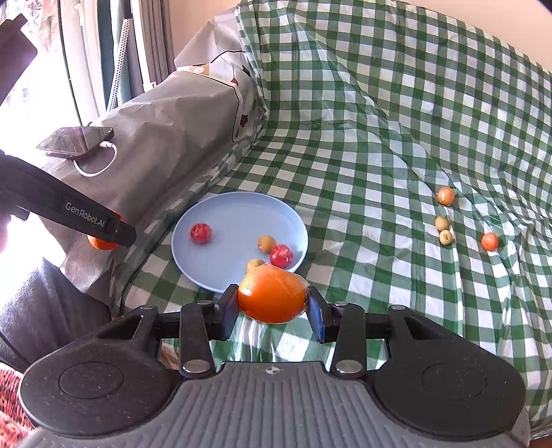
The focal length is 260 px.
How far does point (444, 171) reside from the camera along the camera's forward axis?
501 millimetres

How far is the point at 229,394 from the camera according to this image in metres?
0.05

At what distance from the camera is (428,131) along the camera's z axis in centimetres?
53.7

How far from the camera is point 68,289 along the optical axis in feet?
0.85

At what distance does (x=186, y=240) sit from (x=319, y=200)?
0.25 metres

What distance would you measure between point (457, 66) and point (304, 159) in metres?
0.51

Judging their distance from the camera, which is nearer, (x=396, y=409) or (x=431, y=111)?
(x=396, y=409)

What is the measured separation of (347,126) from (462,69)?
1.257 ft

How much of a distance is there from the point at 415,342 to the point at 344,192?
45.3 centimetres

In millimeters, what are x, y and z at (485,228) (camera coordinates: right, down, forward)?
(455, -5, 419)

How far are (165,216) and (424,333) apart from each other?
390 mm

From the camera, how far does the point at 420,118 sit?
53.7 cm

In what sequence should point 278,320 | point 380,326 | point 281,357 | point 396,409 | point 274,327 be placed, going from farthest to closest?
point 274,327 → point 281,357 → point 278,320 → point 380,326 → point 396,409

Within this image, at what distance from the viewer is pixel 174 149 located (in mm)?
418

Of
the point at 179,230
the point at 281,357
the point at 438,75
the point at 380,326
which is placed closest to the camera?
the point at 380,326

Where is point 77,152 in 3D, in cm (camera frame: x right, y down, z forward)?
(-28.0, -11.3, 27.5)

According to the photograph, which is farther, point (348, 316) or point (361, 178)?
point (361, 178)

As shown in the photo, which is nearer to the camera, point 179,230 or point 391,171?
point 179,230

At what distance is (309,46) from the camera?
21.18 inches

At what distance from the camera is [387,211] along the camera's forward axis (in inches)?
17.73

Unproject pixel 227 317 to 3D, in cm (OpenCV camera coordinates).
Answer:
(-1.9, 3.5, 10.0)

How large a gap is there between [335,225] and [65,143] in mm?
471

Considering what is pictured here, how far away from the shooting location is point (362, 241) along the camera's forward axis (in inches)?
15.69
